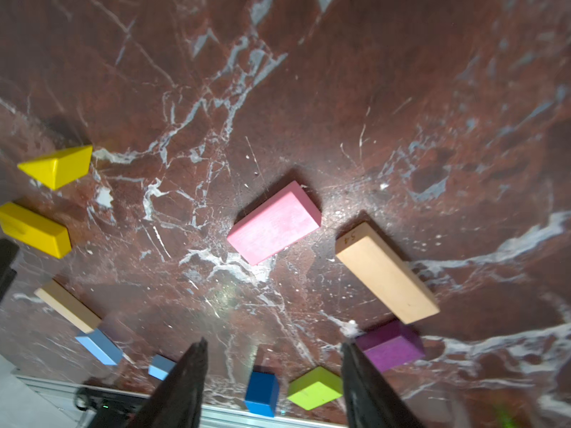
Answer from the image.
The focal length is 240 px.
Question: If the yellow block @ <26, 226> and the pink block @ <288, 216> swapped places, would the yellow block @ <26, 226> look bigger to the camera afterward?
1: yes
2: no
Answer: 1

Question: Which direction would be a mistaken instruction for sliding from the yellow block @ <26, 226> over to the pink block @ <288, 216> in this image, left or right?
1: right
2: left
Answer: 2

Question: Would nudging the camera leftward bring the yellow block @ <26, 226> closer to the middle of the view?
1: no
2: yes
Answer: 2

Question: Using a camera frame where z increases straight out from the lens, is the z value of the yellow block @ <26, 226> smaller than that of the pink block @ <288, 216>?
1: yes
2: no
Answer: 2

